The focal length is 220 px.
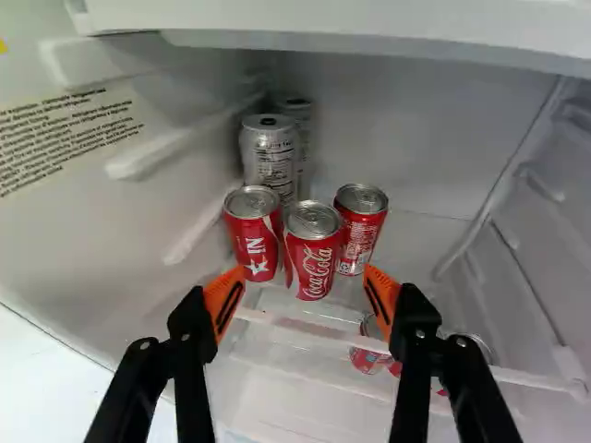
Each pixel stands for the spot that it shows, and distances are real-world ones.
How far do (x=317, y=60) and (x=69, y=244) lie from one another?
0.332 metres

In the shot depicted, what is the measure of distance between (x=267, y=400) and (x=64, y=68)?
1.876 ft

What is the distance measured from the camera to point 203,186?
215 millimetres

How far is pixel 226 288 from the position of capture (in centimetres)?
15.5

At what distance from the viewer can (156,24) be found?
0.090m

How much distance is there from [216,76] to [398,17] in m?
0.184

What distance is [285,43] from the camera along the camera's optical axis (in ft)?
0.326

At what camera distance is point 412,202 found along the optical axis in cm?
39.0

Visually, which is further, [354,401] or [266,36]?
[354,401]

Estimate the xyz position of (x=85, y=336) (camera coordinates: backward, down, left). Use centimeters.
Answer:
(-13.7, 6.7, 13.9)

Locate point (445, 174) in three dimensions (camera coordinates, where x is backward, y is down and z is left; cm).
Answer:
(-34.8, -8.9, -22.5)

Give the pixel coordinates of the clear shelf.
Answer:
(304, 325)

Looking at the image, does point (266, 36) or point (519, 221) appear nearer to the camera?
point (266, 36)

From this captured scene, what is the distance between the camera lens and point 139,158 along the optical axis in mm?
142

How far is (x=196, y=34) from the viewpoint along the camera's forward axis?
103mm

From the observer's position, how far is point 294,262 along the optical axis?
0.691 ft

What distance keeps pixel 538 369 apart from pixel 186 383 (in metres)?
0.353

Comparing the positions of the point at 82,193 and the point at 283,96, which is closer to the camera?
the point at 82,193
